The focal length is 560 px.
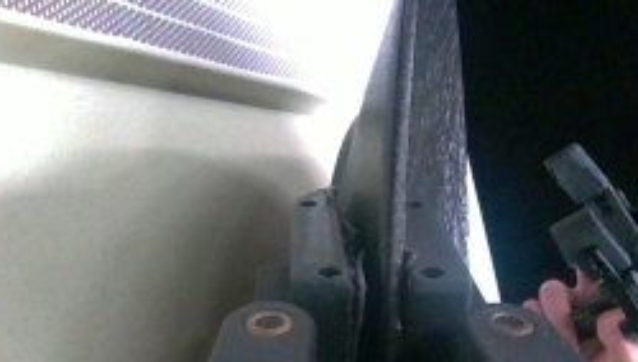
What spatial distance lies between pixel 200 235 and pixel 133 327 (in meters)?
0.04

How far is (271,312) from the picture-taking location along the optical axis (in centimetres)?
7.5

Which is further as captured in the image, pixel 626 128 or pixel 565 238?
pixel 626 128

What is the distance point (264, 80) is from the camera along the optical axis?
0.22 m

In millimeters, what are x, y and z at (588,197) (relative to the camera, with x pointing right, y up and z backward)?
(181, -12, -378)

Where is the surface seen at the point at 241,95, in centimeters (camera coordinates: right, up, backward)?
(-3.0, 3.2, -21.2)

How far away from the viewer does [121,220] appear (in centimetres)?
15.3

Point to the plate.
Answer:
(427, 105)

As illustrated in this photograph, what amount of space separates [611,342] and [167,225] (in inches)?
11.59

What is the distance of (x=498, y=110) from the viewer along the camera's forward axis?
1164mm

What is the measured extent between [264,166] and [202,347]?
8.1 cm

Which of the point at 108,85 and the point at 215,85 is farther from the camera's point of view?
the point at 215,85

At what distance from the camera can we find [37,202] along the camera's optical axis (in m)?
0.13

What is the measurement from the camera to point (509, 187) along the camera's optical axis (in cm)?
115.6

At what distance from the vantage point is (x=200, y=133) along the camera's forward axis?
0.632ft

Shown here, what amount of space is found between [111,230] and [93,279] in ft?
0.05

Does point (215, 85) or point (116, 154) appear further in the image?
point (215, 85)

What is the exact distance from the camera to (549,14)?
1.12 meters
